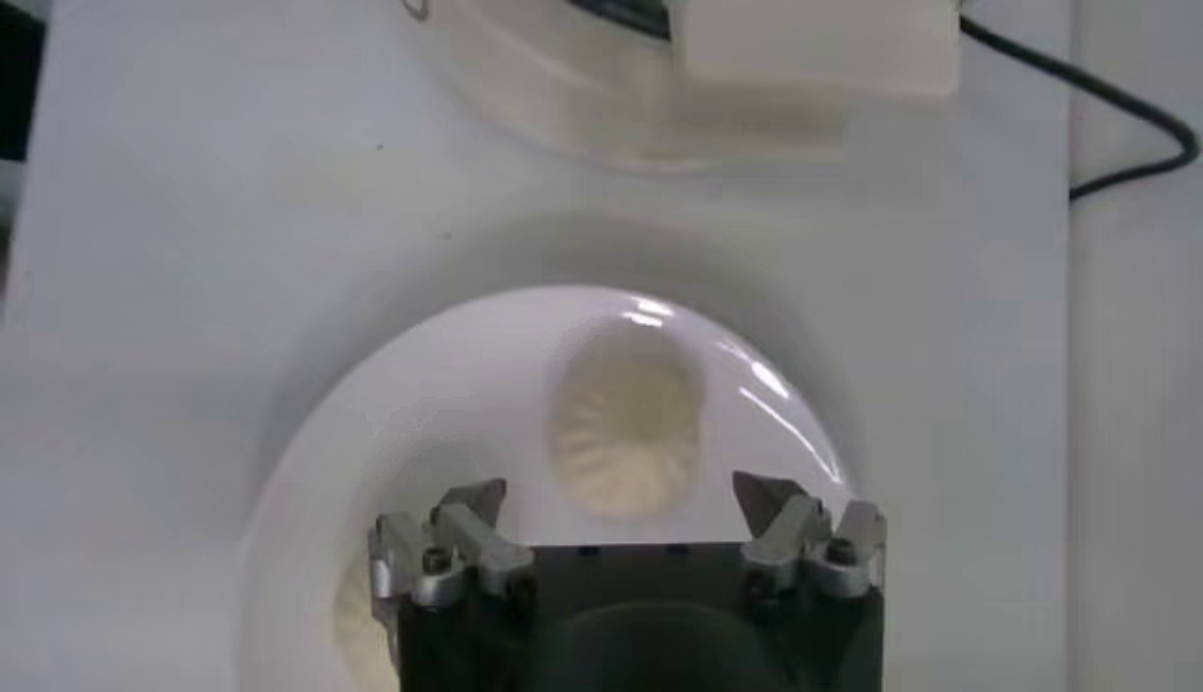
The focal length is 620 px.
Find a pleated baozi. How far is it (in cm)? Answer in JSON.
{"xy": [624, 431], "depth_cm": 29.7}
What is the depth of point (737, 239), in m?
0.359
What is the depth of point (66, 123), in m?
0.302
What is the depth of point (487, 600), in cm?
15.0
